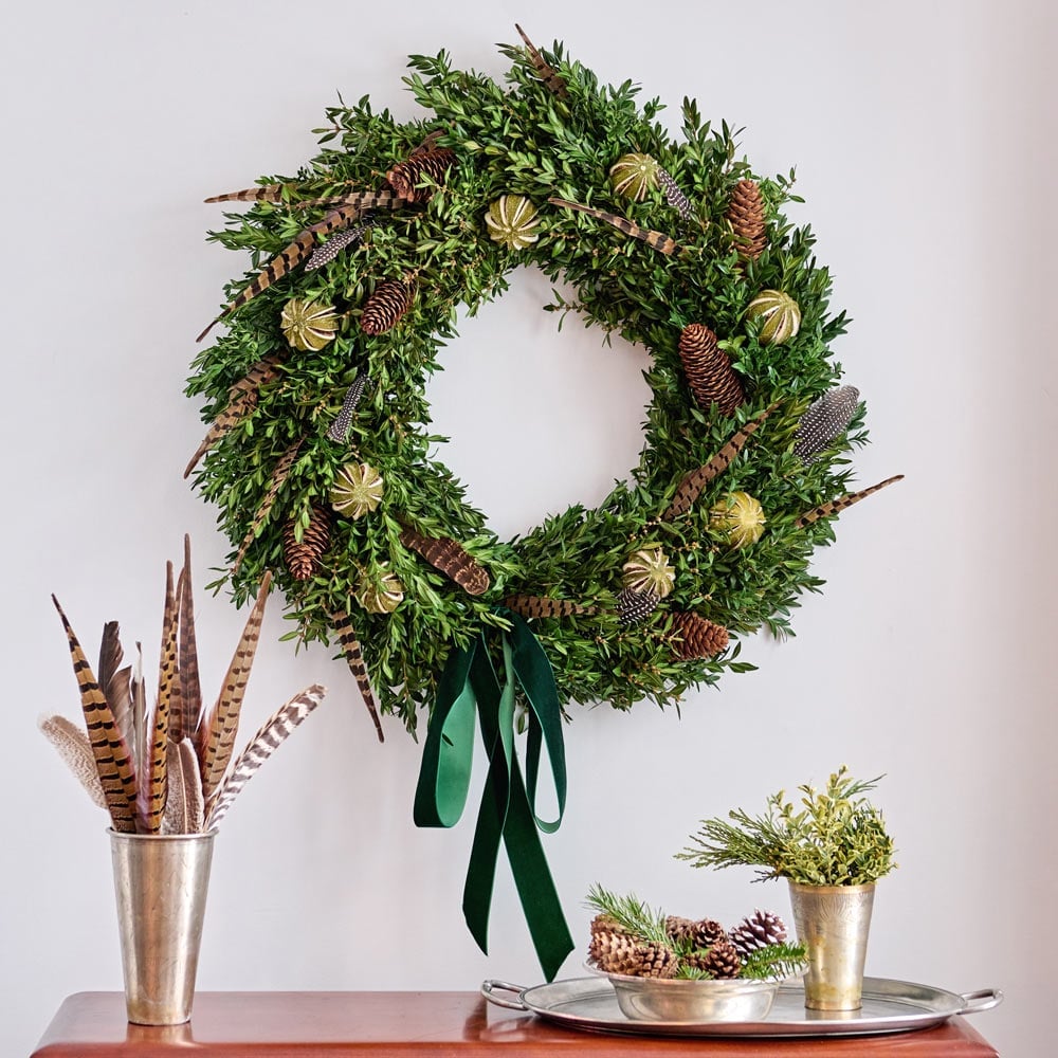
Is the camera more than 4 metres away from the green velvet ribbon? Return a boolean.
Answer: False
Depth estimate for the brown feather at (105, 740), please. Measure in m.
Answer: About 1.45 metres.
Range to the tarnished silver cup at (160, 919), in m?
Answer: About 1.45 metres.
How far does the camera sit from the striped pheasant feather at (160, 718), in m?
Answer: About 1.46 metres.
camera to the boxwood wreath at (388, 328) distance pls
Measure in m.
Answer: About 1.62 metres.
